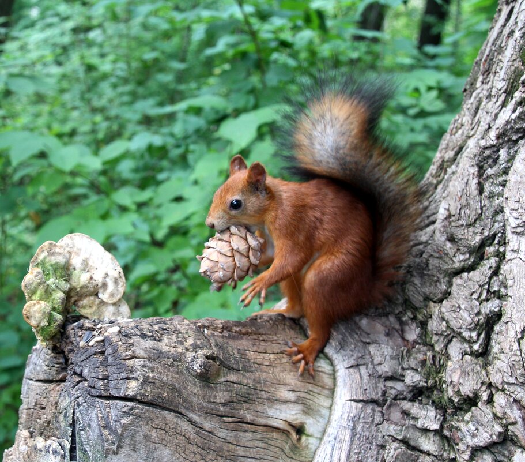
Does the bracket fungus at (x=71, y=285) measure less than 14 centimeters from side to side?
Yes
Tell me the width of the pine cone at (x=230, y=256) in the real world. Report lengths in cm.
5 centimeters
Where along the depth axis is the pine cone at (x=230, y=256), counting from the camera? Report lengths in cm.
61 centimeters
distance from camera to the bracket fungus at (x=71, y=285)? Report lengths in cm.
56 centimeters
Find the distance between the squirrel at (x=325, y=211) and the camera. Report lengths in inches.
25 inches
